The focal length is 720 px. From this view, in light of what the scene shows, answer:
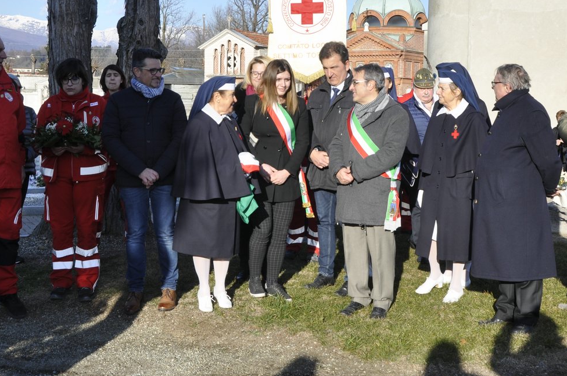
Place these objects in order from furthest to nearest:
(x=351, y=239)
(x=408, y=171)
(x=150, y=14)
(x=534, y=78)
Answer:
(x=534, y=78)
(x=150, y=14)
(x=408, y=171)
(x=351, y=239)

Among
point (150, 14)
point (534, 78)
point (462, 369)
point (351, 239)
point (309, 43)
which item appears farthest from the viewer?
point (534, 78)

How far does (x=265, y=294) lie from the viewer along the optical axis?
677 centimetres

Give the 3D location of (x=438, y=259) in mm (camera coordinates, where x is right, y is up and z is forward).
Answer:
(1424, -651, 6689)

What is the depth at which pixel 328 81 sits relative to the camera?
7.17 m

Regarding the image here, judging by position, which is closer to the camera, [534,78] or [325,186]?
[325,186]

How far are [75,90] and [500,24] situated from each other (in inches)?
767

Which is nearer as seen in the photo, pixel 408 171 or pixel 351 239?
pixel 351 239

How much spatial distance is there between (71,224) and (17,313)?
2.91 feet

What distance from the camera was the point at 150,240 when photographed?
9295mm

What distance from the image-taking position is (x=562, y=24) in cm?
2237

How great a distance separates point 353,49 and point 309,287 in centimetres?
4245

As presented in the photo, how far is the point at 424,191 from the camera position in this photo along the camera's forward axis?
21.8ft

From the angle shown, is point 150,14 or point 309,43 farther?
point 309,43

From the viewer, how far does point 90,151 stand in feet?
20.9

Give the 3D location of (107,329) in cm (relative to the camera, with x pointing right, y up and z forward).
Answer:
(-141, -114, 589)

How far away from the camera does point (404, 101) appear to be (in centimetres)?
832

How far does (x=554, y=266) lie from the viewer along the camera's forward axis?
578cm

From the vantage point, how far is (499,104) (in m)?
5.74

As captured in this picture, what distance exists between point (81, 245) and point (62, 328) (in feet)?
3.18

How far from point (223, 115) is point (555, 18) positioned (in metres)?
19.1

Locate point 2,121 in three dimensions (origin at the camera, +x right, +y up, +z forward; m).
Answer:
(-2.34, 0.56, 6.03)

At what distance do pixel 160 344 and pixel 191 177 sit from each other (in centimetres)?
143
